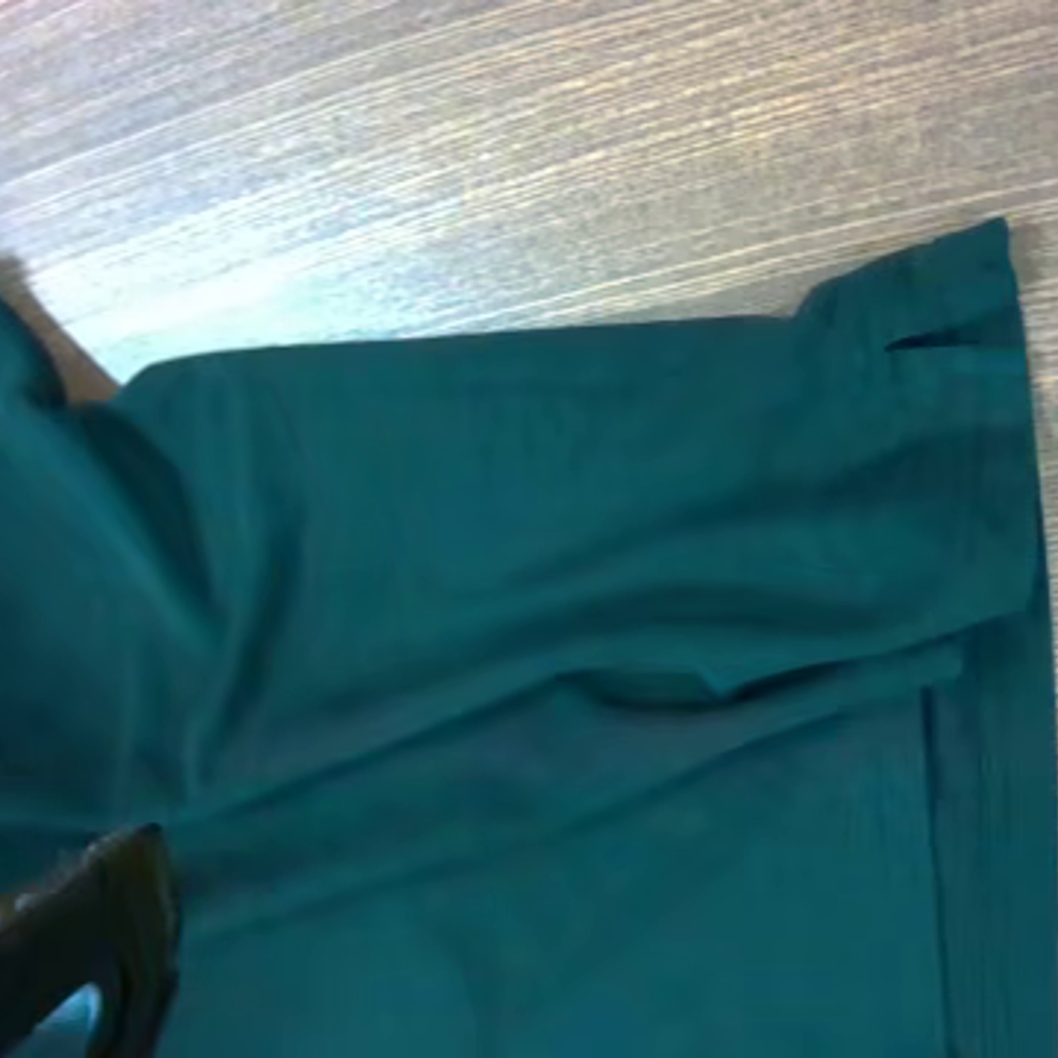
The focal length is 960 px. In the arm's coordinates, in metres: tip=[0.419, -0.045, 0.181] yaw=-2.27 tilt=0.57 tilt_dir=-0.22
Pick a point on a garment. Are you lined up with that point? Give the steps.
Garment: at (527, 627)
Where the gripper would land: (832, 693)
Gap right in the picture ≈ -0.098 m
Gap up in the picture ≈ 0.017 m
Picture right, in the arm's axes = (cos(yaw), sin(yaw)) = (cos(-2.27), sin(-2.27)) = (-0.644, -0.765)
Picture up, in the arm's axes = (-sin(yaw), cos(yaw)) = (0.765, -0.644)
Move = gap right * picture right + gap up * picture up = -0.098 * (-0.644, -0.765) + 0.017 * (0.765, -0.644) = (0.076, 0.064) m
Target = tip + move = (0.419, -0.045) + (0.076, 0.064) = (0.495, 0.019) m
Distance to move = sqrt(0.076^2 + 0.064^2) = 0.099 m
Lined up (within 0.02 m)? 0.099 >= 0.02, so no
